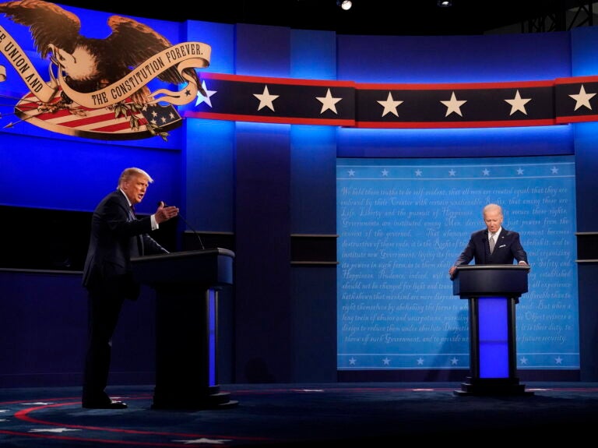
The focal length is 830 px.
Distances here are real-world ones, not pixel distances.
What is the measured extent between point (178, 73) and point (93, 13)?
1002 millimetres

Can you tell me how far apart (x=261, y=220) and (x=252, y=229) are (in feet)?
0.42

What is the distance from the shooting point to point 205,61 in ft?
27.7

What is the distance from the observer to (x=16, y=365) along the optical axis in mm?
7625

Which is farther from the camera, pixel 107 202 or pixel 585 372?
pixel 585 372

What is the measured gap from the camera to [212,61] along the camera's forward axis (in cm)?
870

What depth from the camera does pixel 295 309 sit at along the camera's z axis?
28.3 ft

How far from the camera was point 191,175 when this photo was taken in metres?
8.45

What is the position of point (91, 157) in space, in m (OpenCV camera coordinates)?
(-2.05, -0.65, 8.20)

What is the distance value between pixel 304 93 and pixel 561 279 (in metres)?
3.33

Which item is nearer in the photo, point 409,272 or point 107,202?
point 107,202

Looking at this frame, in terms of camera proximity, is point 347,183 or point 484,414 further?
point 347,183

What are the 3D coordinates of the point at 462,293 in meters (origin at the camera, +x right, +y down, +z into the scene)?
(1.26, 0.53, 6.40)

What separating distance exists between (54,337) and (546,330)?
16.3 feet

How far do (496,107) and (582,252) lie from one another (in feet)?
5.78

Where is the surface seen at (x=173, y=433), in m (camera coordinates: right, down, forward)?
(-0.58, 0.97, 3.84)

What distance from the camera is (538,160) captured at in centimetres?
884

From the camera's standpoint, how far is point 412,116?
8.86 m

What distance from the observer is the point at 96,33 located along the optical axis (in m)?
8.16

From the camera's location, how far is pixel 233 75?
860 cm

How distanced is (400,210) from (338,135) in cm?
106
